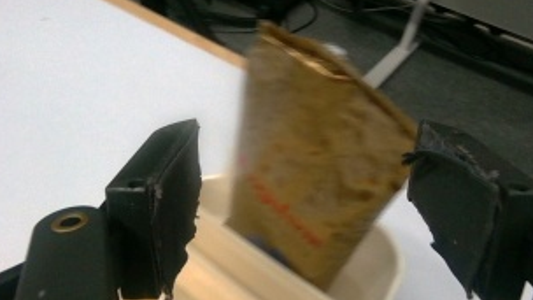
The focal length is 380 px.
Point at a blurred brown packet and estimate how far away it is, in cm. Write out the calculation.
Location: (316, 176)
Opposite edges: (244, 109), (383, 207)
Span in pixels = sqrt((383 - 244)^2 + (207 - 109)^2) = 170 px
Real span ≈ 7.8 cm
Distance from the camera = focal length * real span / span in pixels = 380 * 7.8 / 170 = 17.4 cm
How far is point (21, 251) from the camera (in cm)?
27.3
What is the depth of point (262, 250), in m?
0.224
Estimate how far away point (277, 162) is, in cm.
18.4
